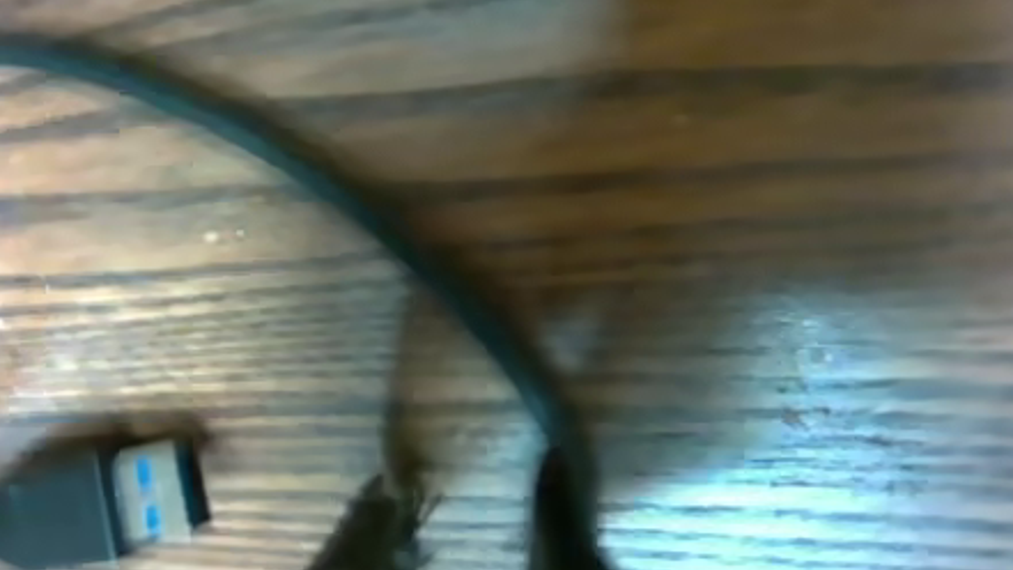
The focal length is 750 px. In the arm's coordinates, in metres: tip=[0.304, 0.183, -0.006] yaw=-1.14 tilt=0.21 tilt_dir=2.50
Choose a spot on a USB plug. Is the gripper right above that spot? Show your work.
USB plug: pixel (97, 495)
Where the gripper would land: (483, 498)
Gap right in the picture ≈ -0.049 m
Gap up in the picture ≈ 0.001 m
Picture right, in the arm's axes = (cos(yaw), sin(yaw)) = (cos(-1.14), sin(-1.14)) = (0.418, -0.909)
Picture up, in the arm's axes = (-sin(yaw), cos(yaw)) = (0.909, 0.418)
Move = gap right × picture right + gap up × picture up = -0.049 × (0.418, -0.909) + 0.001 × (0.909, 0.418) = (-0.020, 0.045) m
Goal = tip + move = (0.304, 0.183) + (-0.020, 0.045) = (0.284, 0.228) m
Distance to move = √((-0.020)² + 0.045²) = 0.049 m
Lined up (within 0.02 m)? 0.049 ≥ 0.02, so no
